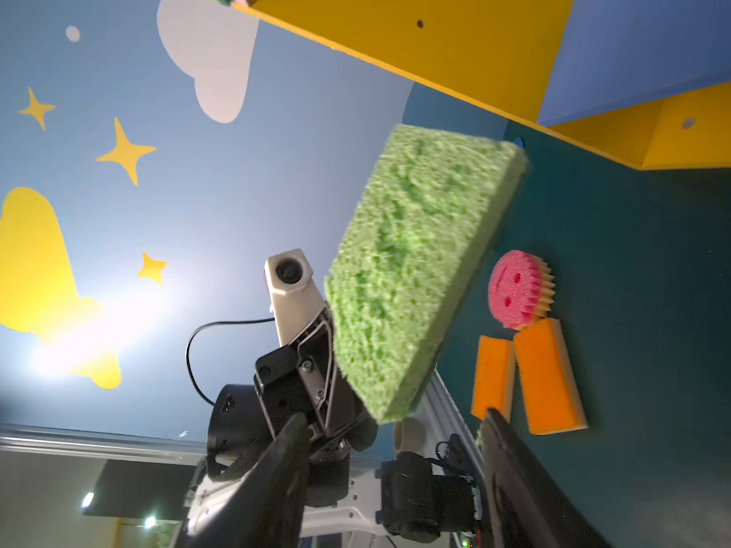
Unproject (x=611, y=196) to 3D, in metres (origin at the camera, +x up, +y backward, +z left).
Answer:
(0.085, -0.332, -0.287)

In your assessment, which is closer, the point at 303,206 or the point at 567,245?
the point at 567,245

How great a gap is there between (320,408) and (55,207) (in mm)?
715

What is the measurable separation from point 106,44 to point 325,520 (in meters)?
0.789

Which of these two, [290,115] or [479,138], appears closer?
[479,138]

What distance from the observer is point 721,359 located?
0.221 metres

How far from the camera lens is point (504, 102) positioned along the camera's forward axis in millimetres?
259

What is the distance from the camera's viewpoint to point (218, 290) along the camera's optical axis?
686 millimetres

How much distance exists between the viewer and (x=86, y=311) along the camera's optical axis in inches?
26.53

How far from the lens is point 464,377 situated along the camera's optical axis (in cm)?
57.9

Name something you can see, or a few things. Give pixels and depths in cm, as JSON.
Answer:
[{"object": "light green sponge", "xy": [417, 265], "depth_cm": 12.1}]

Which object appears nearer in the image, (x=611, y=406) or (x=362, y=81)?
(x=611, y=406)

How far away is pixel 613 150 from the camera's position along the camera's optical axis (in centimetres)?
28.0

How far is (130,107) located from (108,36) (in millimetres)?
108

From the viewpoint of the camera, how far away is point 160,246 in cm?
65.0

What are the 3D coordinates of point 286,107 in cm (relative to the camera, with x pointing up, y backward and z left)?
(30.8, -59.5, 15.2)

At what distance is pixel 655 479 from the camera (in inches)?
10.05

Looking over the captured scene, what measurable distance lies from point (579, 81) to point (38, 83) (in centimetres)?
82.5
